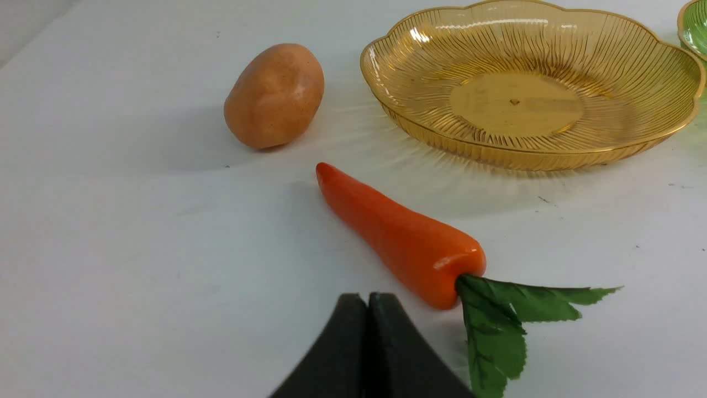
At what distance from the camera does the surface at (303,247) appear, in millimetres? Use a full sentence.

Looking through the camera, the surface at (303,247) is about 304 millimetres away.

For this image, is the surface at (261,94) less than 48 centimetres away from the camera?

Yep

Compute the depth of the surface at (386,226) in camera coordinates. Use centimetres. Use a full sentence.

The distance between the lens and the surface at (386,226) is 27.4 centimetres.

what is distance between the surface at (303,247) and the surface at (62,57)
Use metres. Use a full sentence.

distance from the surface at (303,247) to the surface at (62,57) is roughly 0.391 metres

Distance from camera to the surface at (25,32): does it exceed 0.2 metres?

Yep

